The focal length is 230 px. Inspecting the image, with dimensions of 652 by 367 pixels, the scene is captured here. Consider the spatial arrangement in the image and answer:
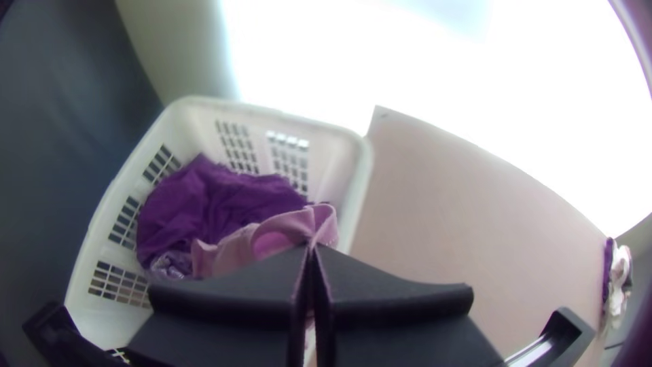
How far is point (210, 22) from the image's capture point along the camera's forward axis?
48.6cm

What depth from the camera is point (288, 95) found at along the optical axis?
0.640 metres

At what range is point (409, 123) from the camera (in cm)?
37.7

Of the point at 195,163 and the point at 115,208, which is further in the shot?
the point at 195,163

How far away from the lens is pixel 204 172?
0.446 metres

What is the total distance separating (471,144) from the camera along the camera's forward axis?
366 mm

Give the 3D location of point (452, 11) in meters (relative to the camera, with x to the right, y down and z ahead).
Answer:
(0.268, -0.329, 0.282)

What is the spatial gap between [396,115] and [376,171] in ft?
0.438

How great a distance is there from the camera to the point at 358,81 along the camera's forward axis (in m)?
0.516

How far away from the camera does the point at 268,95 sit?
67.0 cm

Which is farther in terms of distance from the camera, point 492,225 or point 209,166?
point 209,166

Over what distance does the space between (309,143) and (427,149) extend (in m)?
0.198

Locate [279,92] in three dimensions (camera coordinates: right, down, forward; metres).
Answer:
(-0.088, -0.280, 0.643)

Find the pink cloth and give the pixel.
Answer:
[288,228]

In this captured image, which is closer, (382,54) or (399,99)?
(382,54)

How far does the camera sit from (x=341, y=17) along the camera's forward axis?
39.0cm

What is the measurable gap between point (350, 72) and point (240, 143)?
0.304 meters

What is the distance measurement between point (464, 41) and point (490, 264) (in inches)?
16.24
